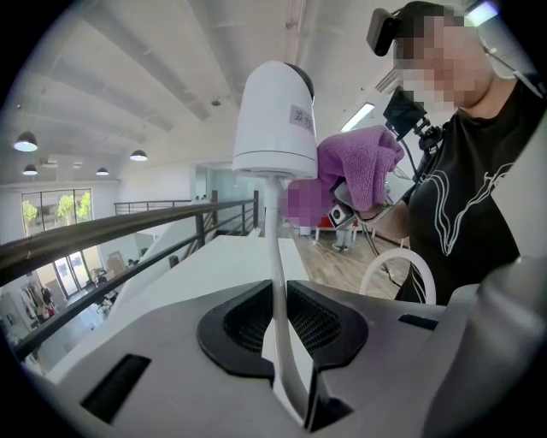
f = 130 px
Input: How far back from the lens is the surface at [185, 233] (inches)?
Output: Roughly 96.7 in from the viewpoint.
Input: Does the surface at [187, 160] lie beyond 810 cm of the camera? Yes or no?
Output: No
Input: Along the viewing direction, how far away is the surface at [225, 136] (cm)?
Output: Looks like 382.8 cm.
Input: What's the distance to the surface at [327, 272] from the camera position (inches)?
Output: Looks like 79.1 in.
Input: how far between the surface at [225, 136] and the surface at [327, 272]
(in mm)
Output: ~4884 mm
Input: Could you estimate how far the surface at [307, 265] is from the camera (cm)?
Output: The surface at [307, 265] sits about 225.2 cm away.
